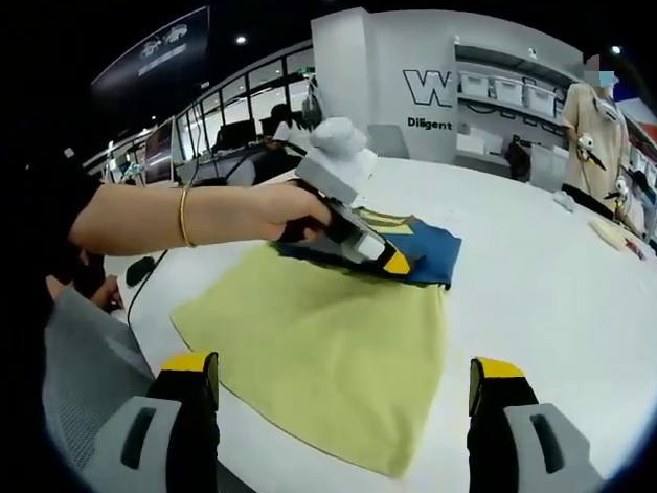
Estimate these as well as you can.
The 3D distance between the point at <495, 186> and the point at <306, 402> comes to 0.875 meters.
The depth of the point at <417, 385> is 0.168 meters.
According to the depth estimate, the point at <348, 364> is 0.201 meters from the camera.
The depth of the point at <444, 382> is 0.164 meters.
